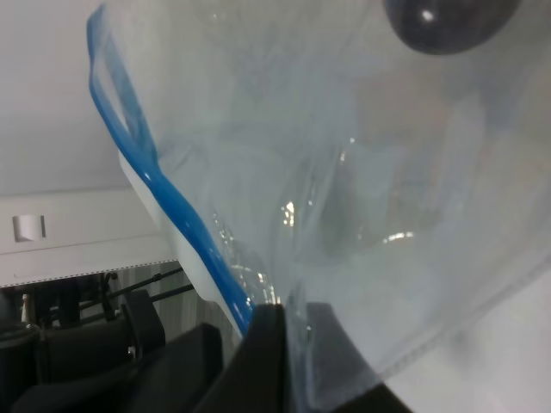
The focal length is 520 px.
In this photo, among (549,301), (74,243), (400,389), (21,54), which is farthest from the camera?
(74,243)

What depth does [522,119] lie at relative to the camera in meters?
0.212

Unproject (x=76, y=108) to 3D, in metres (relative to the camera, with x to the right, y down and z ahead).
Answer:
(-0.312, -0.160, 0.826)

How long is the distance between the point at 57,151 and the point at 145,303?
1.512 ft

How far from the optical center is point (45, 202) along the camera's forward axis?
1441 millimetres

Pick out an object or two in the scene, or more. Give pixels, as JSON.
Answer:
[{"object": "blue strip", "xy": [181, 223]}]

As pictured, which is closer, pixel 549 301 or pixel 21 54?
pixel 549 301

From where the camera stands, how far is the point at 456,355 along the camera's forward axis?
24.2 cm

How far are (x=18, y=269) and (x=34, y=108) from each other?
81.0 centimetres

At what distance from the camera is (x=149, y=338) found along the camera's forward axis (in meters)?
0.549

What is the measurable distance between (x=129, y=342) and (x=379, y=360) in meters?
0.346

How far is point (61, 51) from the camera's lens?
0.719 metres

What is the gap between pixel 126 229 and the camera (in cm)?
146.7

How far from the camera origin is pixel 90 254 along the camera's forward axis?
146.2cm

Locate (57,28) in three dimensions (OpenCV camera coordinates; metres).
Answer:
(-0.282, -0.236, 0.682)

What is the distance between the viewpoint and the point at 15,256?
1473 millimetres

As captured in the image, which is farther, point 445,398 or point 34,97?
point 34,97
